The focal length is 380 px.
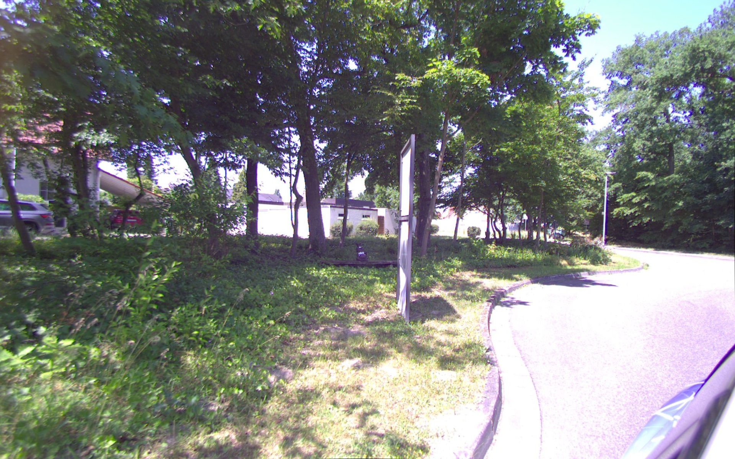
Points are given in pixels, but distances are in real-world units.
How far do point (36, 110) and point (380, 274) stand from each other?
286 inches

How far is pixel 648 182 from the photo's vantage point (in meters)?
30.4

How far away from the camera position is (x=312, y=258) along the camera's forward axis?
10.9 meters

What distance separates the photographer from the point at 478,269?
12021mm

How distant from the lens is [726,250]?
2742 centimetres

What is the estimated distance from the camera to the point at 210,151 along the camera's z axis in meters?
9.19

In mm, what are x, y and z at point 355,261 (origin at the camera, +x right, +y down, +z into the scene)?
(-176, 931, 10112)

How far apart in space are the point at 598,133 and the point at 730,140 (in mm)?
13616

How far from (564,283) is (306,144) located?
8030 mm

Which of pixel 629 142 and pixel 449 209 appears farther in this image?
pixel 629 142

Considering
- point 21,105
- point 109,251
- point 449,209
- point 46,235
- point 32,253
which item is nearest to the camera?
point 109,251

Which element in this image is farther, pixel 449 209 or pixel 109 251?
pixel 449 209

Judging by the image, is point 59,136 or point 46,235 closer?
point 59,136

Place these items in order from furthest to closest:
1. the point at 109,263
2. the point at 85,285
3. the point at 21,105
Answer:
the point at 21,105
the point at 109,263
the point at 85,285

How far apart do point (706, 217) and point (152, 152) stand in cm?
3634

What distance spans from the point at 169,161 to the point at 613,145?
38794mm

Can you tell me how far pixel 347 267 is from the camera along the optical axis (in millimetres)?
8758

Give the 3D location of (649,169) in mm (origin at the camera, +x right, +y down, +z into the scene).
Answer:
(26962, -5056, 35670)

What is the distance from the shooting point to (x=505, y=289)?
8.62m

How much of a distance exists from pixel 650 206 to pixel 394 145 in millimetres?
29720

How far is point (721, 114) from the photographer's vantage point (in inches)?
989

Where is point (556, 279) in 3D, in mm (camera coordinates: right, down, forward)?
(5763, 1569, 11329)

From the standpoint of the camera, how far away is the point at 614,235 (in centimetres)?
3630
